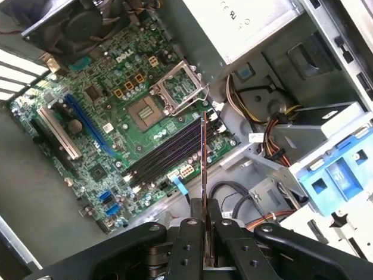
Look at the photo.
Determine whether pixel column 145, row 88 is positioned at a distance of less than 0.6 m from the camera. Yes or no? yes
Checking: how far is pixel column 322, row 143 from my camera right now? 0.209 m
farther from camera: pixel column 36, row 146 or pixel column 270, row 239? pixel column 36, row 146
Could you check which is nearer to the camera, pixel column 76, row 113 or pixel column 253, row 270? pixel column 253, row 270
